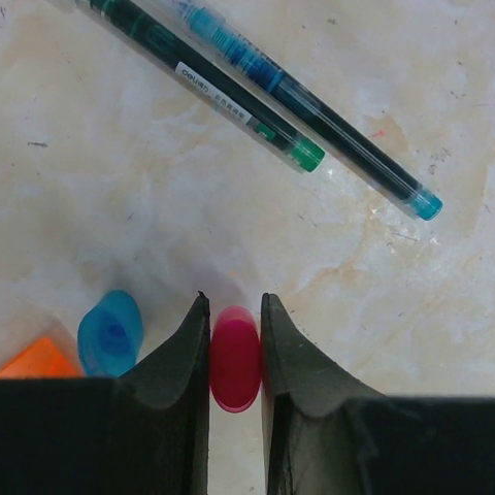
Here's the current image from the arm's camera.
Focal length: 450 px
Tool tip moves 2.5 cm along its heading. Still short of the pen at pixel 279,79 afterwards? Answer: Yes
I need the distance between the fingertips and the blue cap at pixel 109,329. (in cm) Leave out the unit. Answer: 4.2
How far sideways must you move the gripper to be aligned with the pen at pixel 279,79 (cm)? Answer: 1.3 to the right
How far would the fingers have to move in a straight line to touch the orange block at pixel 40,363 (cm)? Leave out the unit. Answer: 7.0
